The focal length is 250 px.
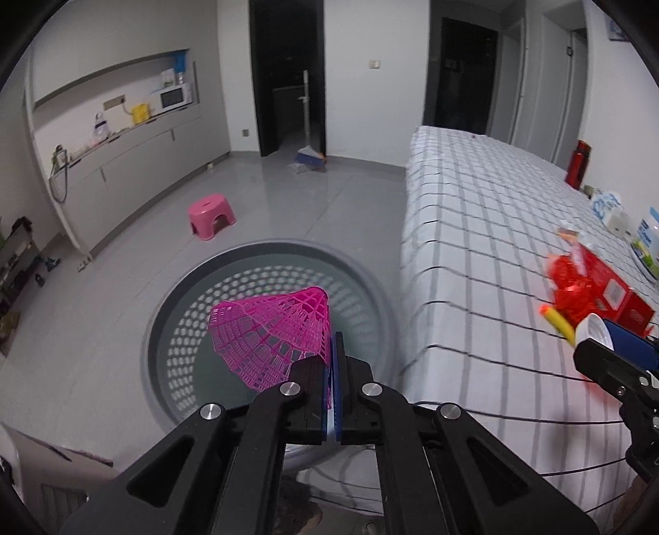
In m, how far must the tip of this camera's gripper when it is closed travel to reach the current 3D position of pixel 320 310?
0.019

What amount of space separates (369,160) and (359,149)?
0.487 feet

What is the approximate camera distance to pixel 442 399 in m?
0.150

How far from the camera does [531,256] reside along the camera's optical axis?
0.852 feet

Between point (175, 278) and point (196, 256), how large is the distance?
200 millimetres

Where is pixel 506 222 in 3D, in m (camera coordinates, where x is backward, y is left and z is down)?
(-0.315, -0.273, -0.081)

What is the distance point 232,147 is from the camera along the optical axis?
267.0 cm

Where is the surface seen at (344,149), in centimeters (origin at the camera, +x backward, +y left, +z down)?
(-228.5, -13.9, -124.9)

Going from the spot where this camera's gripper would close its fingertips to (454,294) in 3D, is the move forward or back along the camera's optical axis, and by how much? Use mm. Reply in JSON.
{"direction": "forward", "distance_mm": 88}

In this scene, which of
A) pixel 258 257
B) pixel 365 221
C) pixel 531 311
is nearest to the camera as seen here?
pixel 531 311

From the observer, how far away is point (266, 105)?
2.288 metres

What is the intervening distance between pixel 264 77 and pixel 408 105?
1.566 m

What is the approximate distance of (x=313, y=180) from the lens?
208.3cm

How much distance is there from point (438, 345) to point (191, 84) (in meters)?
2.918

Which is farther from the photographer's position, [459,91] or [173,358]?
[459,91]

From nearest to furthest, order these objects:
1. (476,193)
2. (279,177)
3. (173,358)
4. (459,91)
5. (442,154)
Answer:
(173,358)
(476,193)
(442,154)
(279,177)
(459,91)

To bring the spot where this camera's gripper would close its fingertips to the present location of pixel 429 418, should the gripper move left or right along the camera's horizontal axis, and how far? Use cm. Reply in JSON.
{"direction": "right", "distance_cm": 3.3}

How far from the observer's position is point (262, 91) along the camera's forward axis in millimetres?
2127

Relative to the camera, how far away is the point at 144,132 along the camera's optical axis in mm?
1511

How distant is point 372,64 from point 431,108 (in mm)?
1541

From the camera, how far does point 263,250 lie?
31.6 cm

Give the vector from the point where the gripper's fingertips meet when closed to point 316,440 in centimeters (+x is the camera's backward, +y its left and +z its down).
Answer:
(6.6, 0.4, 1.6)

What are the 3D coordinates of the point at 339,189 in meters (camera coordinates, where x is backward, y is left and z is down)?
(-1.961, -0.077, -0.696)

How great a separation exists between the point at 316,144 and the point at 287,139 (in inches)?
30.52

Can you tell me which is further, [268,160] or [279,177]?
[268,160]

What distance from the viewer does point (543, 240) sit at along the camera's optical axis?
0.944 feet

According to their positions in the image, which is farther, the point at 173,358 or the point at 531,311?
the point at 173,358
